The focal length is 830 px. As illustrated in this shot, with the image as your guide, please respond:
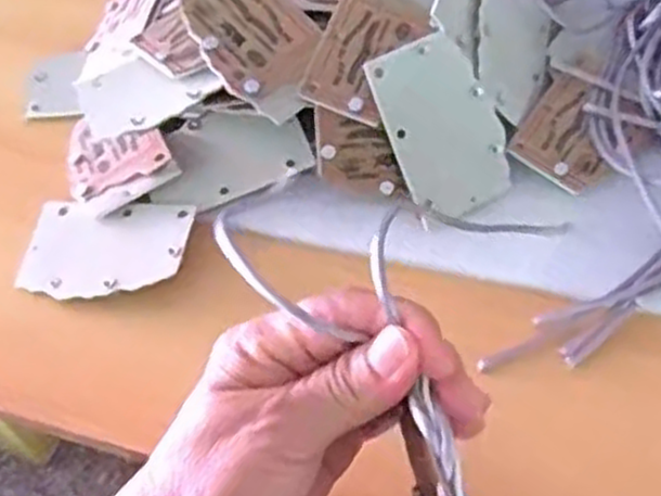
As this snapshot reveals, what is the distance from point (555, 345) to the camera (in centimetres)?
37.5

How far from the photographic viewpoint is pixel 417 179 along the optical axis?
0.410m

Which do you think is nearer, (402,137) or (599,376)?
(599,376)

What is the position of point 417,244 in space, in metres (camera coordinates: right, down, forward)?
(0.042, -0.001, 0.405)

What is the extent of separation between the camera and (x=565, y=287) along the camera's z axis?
390 millimetres

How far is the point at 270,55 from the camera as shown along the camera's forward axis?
0.416 meters

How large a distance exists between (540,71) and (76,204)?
0.833 ft

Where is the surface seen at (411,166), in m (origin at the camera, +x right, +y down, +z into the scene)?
(0.039, -0.039, 0.408)

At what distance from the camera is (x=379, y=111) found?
400mm

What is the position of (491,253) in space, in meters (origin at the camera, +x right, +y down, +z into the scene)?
(0.078, 0.003, 0.403)

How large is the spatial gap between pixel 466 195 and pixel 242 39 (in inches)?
5.32

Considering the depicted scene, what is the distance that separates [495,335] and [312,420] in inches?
5.72

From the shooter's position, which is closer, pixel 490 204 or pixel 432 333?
pixel 432 333

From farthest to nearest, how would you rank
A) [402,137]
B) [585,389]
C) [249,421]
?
1. [402,137]
2. [585,389]
3. [249,421]

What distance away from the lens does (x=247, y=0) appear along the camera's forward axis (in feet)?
1.387

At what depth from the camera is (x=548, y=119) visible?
435 millimetres

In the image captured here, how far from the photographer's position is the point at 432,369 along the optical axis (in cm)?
25.7

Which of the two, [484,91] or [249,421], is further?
[484,91]

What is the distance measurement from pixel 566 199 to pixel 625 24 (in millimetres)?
115

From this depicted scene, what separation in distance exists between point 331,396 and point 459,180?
18.6 cm

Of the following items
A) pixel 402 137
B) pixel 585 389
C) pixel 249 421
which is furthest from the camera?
pixel 402 137

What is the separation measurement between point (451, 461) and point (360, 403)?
33 millimetres

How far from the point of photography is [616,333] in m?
0.375
